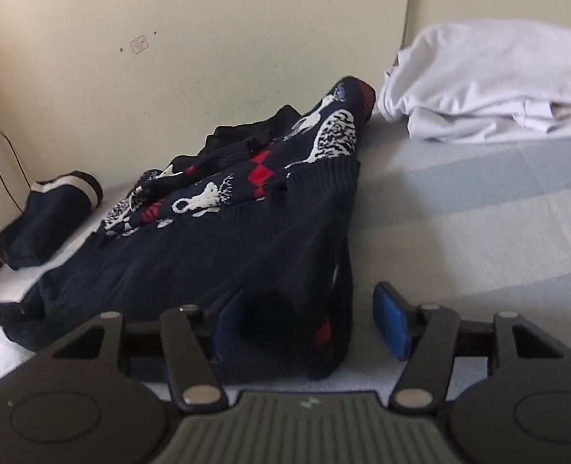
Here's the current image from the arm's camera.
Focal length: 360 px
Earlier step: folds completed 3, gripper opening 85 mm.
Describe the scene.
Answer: A dark knitted garment with a red, white and black pattern lies loosely folded on a pale striped surface that looks like a bed. A crumpled white cloth sits at the upper right, and a plain pale surface rises behind. Two black gripper fingers reach in from the bottom edge.
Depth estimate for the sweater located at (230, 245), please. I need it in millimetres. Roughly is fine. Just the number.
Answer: 208
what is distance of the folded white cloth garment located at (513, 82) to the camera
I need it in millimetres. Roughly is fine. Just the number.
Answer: 209
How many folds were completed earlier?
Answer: 3 folds
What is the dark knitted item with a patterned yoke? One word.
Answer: Sweater
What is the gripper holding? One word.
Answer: Nothing
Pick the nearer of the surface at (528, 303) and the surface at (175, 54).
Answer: surface at (528, 303)
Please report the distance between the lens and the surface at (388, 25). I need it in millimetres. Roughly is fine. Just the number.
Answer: 392
